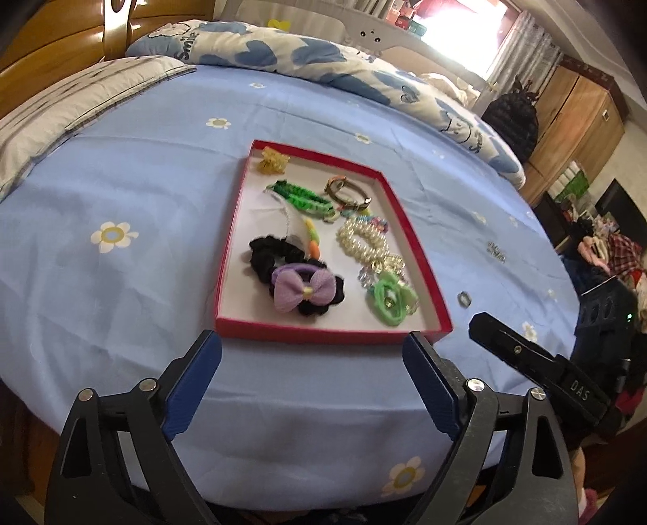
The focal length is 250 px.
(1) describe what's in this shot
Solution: An open black gripper with blue pads faces a bed with a blue daisy-print sheet, where a red-rimmed tray holds hair ties, a purple bow and beaded jewellery.
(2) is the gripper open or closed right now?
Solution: The gripper is open, with its two jaws spread apart.
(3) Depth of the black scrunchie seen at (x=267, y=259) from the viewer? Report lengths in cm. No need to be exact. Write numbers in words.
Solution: twenty-one centimetres
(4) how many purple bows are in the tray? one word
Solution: One
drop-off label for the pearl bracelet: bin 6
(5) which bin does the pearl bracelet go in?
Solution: Bin 6
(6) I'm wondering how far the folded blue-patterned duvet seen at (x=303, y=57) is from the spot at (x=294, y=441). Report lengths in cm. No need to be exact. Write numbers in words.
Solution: one hundred three centimetres
